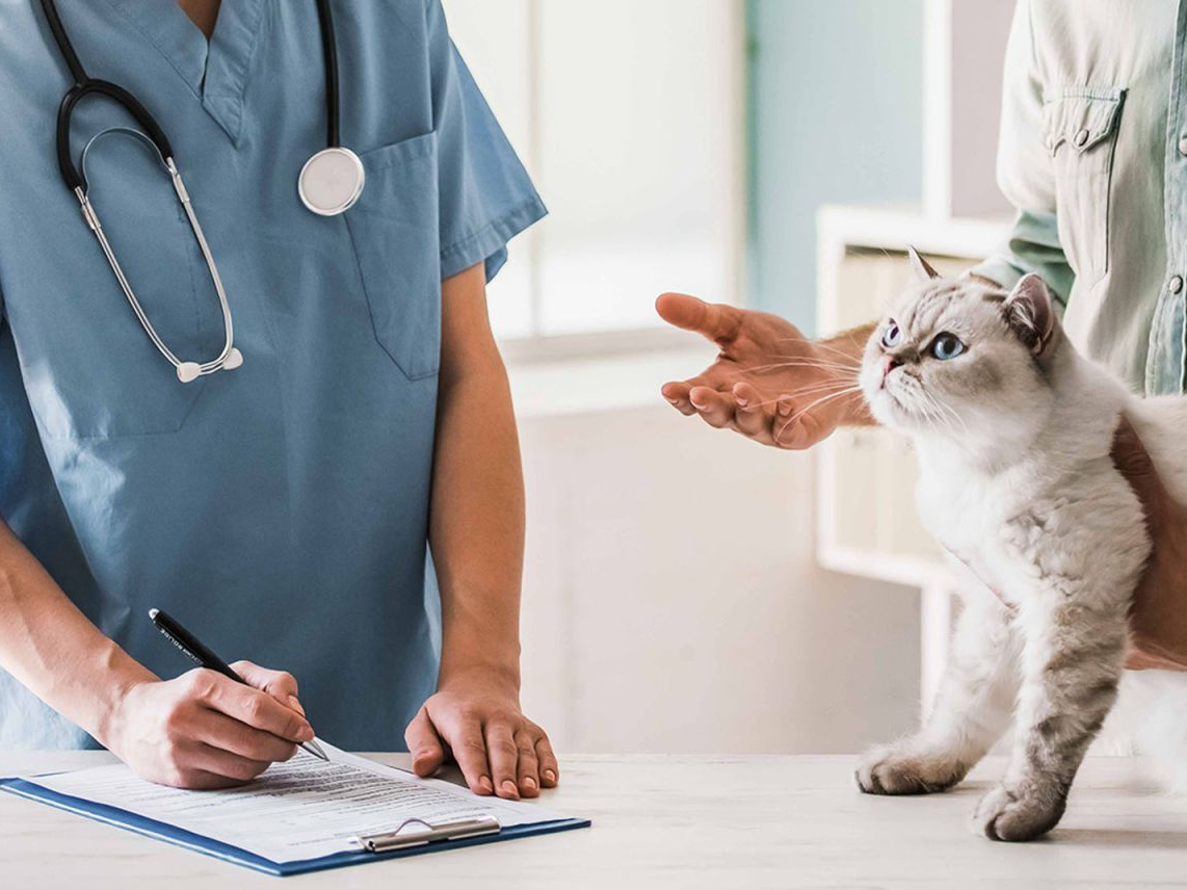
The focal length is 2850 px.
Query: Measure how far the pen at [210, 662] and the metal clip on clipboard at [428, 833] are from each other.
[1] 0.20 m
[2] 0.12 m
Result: [1] 0.20 m
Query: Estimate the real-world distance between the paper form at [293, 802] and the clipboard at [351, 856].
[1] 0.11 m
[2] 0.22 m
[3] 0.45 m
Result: [1] 0.11 m
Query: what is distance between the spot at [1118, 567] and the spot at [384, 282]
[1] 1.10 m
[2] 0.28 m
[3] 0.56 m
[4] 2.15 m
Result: [3] 0.56 m
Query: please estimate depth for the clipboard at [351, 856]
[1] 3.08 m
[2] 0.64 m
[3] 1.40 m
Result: [3] 1.40 m
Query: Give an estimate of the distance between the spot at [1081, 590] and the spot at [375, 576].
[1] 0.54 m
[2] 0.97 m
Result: [1] 0.54 m
